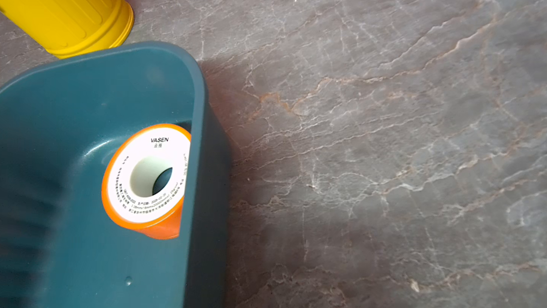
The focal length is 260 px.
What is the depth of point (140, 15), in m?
0.275
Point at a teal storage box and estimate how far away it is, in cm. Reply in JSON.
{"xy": [69, 302], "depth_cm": 17.3}
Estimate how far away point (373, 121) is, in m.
0.179
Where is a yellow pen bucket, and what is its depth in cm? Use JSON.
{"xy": [67, 6], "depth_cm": 22.0}
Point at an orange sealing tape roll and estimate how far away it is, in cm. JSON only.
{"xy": [143, 205], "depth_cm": 15.8}
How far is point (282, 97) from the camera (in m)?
0.201
